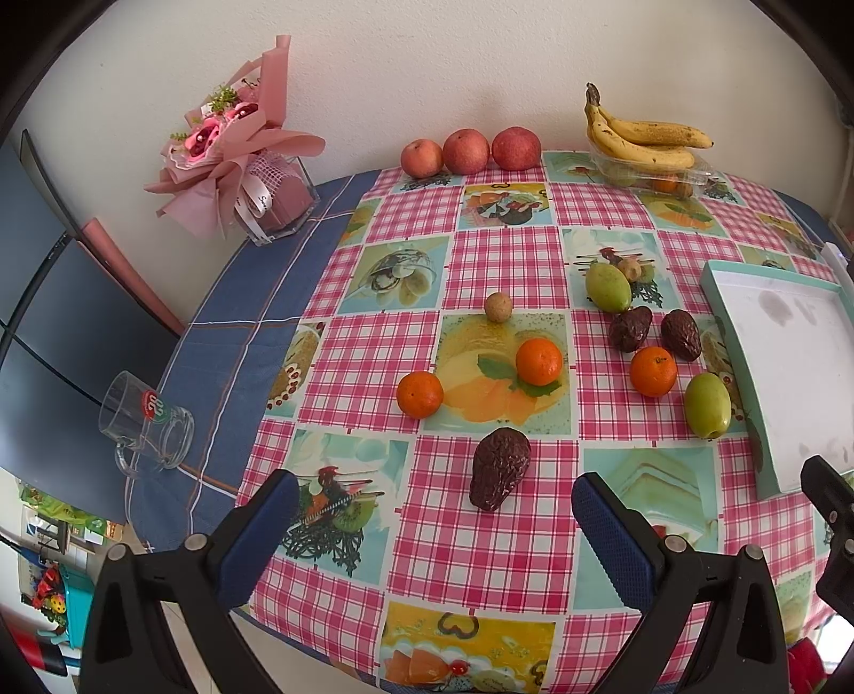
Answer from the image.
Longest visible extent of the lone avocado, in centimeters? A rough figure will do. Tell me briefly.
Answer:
It's about 6 cm long.
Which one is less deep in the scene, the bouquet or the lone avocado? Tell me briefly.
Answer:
The lone avocado is nearer.
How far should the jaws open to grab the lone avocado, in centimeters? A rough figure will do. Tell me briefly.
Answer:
Maybe 4 cm.
